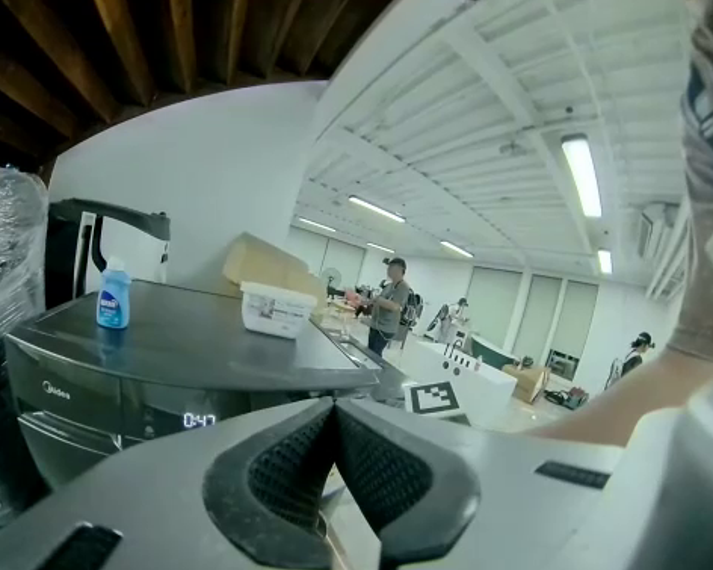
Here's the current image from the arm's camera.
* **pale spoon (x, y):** pale spoon not found
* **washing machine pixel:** x=144, y=362
